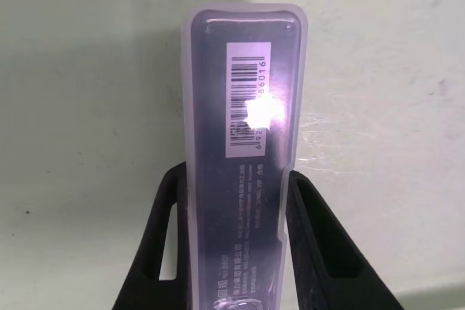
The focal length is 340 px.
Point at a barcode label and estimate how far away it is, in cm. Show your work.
Position in the image: (247, 74)
Endpoints: (245, 156), (248, 42)
Size in the image = √((248 - 245)² + (156 - 42)²) = 114 px
Physical size ≈ 4.2 cm
Depth = focal length × physical size / size in the image = 340 × 4.2 / 114 = 12.5 cm
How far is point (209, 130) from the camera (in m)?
0.128
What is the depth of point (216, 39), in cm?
11.6
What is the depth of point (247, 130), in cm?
12.9
